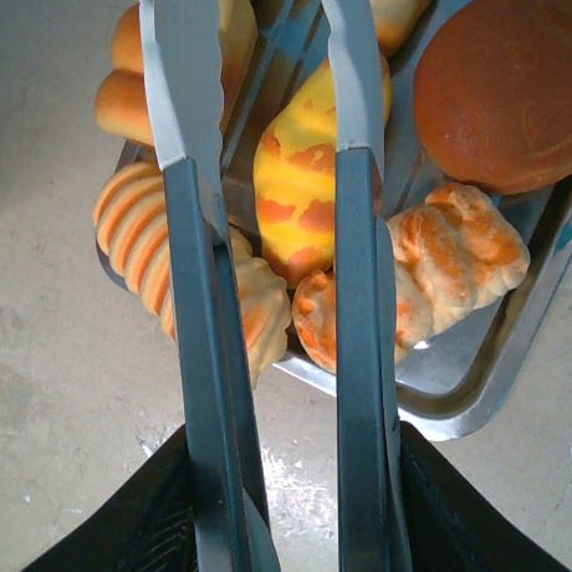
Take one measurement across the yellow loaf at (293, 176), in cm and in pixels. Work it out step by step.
True span ≈ 9.8 cm
Edge pixels: (291, 286), (296, 92)
Apparent span = √((296 - 291)² + (286 - 92)²) = 194 px
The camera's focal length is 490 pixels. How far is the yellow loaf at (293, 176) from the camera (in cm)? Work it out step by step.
Distance = focal length × true span / apparent span = 490 × 9.8 / 194 = 24.8 cm
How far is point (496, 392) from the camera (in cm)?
24.5
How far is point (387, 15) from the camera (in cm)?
23.9
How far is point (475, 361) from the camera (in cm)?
25.4
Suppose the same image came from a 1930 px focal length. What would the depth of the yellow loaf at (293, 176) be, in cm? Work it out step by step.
Distance = focal length × true span / apparent span = 1930 × 9.8 / 194 = 97.5 cm
